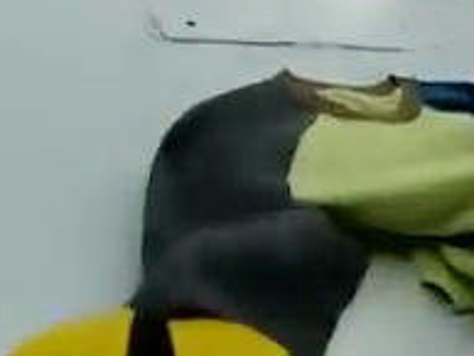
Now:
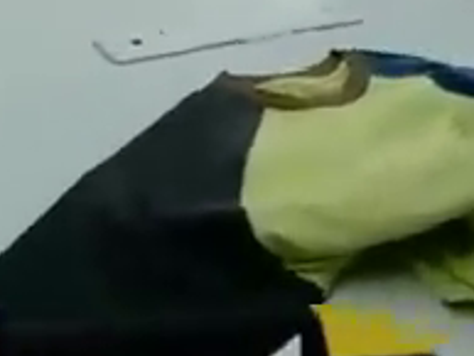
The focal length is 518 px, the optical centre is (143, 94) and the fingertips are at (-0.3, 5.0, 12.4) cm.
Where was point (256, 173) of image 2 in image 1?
[295, 166]
